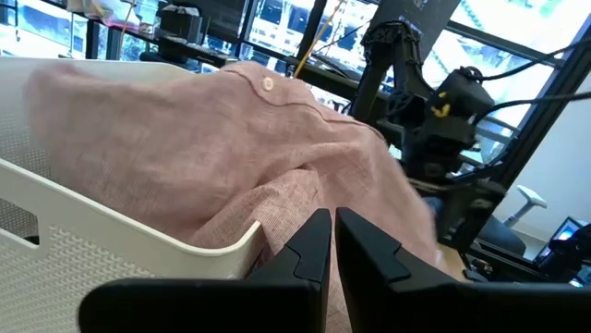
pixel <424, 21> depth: 121.0cm.
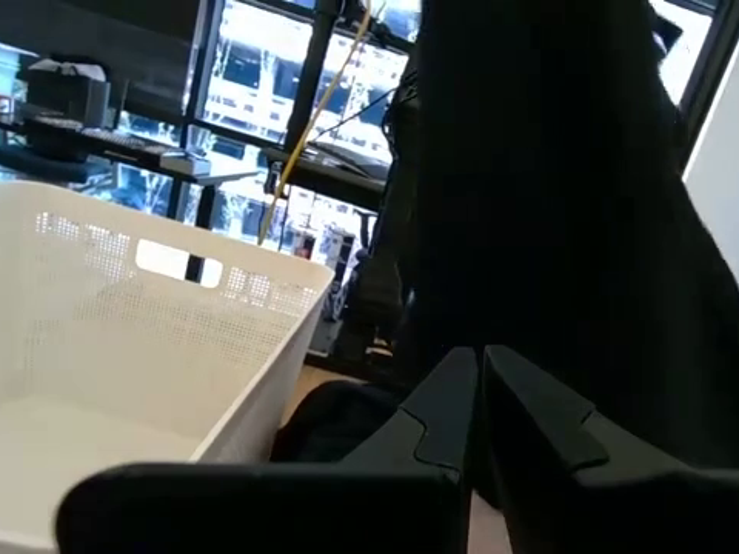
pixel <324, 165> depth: 116.9cm.
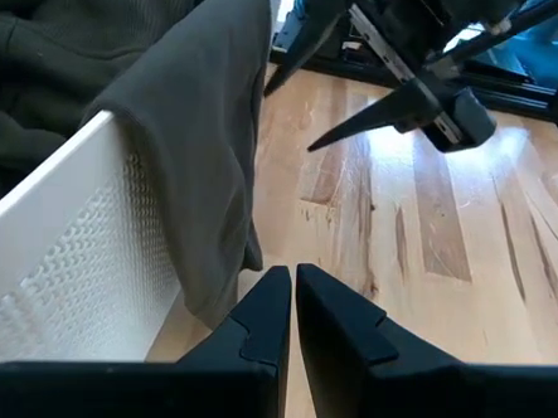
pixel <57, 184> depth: 9.7cm.
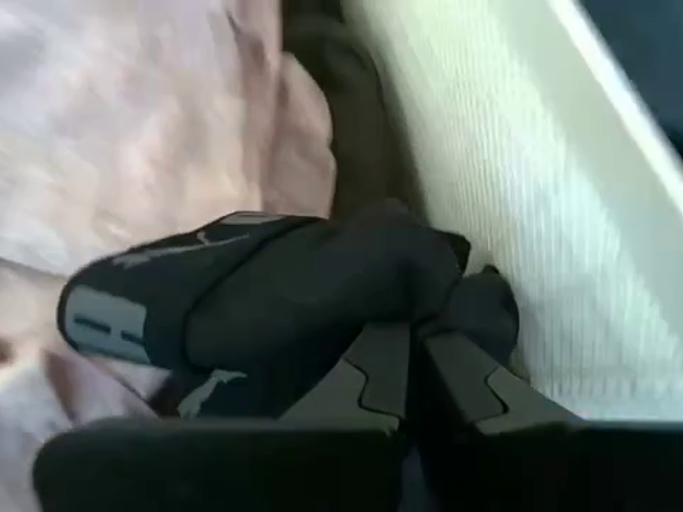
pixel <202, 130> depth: 20.6cm.
